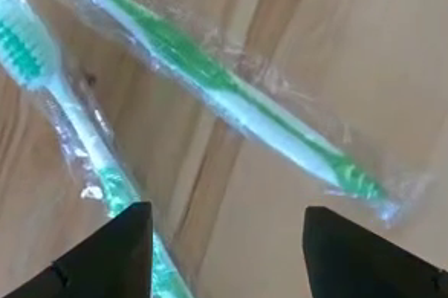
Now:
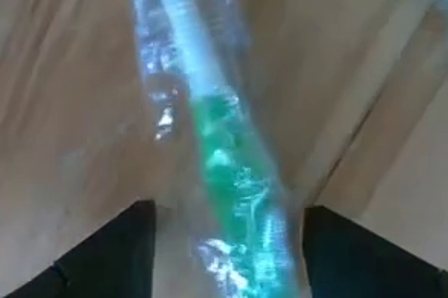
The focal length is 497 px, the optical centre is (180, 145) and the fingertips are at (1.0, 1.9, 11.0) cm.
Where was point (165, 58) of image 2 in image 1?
[76, 146]
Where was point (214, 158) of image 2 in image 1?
[114, 201]
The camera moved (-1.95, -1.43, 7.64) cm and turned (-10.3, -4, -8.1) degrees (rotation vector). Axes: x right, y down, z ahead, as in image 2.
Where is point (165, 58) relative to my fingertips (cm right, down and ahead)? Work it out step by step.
Match in image 1: (76, 146)
Lens distortion: small
Corrected for the turn = (76, 146) rotated by (10.3, 4, 8.1) degrees = (117, 44)
Parallax in x = 117 - 165 = -48 px
Pixels from centre = 117 - 180 = -63 px
Depth = (focal length * move right - pixels from centre * move ahead) / parallax = (497 * (-1.95) - (-63) * 7.64) / (-48) = (-969.15 - (-481.32)) / (-48) = -487.83 / (-48) = 10.2 cm
Right of the camera = (x - centre x) * depth / focal length = (165 - 180) * 10.2 / 497 = -0.3 cm
Down from the camera = (y - centre y) * depth / focal length = (58 - 145) * 10.2 / 497 = -1.8 cm
Offset = (right, down, depth) - fingertips = (-0.3, -1.8, 10.2) - (1.0, 1.9, 11.0) = (-1.3, -3.7, -0.8) cm
Between the fingers? no
